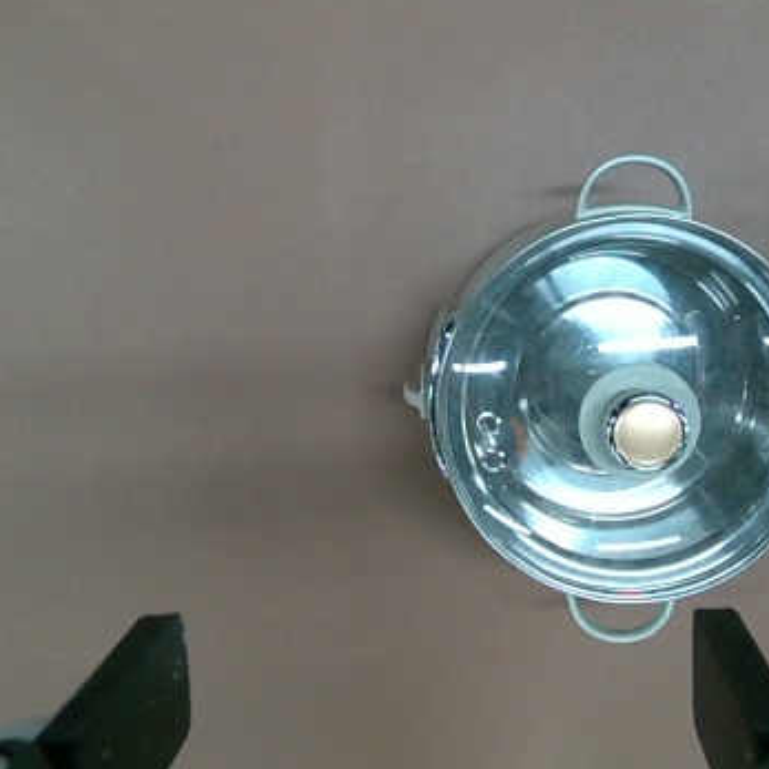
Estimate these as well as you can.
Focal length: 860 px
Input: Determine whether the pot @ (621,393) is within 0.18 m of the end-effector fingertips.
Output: no
